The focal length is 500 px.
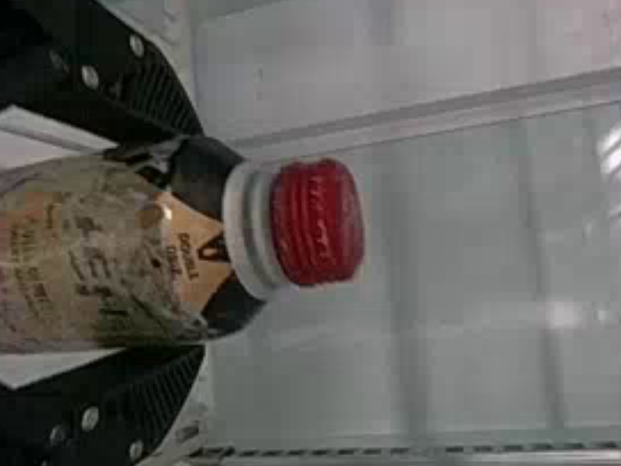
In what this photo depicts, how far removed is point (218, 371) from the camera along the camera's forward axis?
30.8cm

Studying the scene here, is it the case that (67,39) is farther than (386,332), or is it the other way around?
(386,332)

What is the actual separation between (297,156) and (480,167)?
109 millimetres

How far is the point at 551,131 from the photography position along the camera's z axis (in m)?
0.258

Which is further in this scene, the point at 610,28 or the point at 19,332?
the point at 610,28

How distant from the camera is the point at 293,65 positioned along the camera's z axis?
0.307 meters

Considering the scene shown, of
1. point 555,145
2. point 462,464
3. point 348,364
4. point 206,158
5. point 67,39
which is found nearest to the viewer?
point 67,39

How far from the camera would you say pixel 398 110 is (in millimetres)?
283

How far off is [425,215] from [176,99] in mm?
159

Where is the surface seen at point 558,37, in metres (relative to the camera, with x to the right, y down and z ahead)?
(0.132, -0.105, 0.253)

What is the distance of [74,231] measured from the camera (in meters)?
0.144

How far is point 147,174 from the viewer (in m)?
0.143

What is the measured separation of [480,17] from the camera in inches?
10.58

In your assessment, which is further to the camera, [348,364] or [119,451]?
[348,364]

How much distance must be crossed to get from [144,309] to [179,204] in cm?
3.1

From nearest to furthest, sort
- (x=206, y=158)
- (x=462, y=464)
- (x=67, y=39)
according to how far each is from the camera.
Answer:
1. (x=67, y=39)
2. (x=206, y=158)
3. (x=462, y=464)

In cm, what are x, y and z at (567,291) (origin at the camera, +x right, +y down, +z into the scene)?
(13.8, 3.1, 25.1)

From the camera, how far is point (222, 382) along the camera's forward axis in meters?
0.306

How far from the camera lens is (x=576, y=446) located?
0.722 ft

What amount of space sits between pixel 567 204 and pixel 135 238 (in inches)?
8.62

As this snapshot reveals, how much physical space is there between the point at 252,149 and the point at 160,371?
0.192m

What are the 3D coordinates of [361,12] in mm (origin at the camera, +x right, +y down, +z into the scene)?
(31, -131, 294)

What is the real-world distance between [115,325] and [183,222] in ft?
0.135
